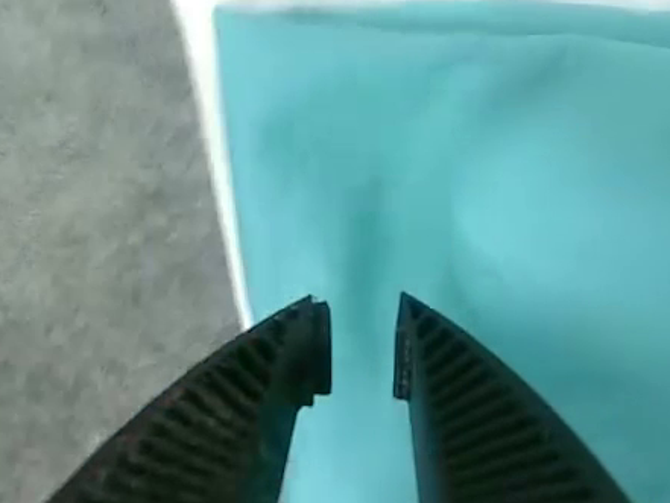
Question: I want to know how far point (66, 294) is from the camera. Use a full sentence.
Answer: From where the picture was taken, point (66, 294) is about 224 millimetres away.

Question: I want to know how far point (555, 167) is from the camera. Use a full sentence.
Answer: From where the picture was taken, point (555, 167) is about 164 millimetres away.

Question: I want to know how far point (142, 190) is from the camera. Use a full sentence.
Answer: From where the picture was taken, point (142, 190) is about 213 millimetres away.

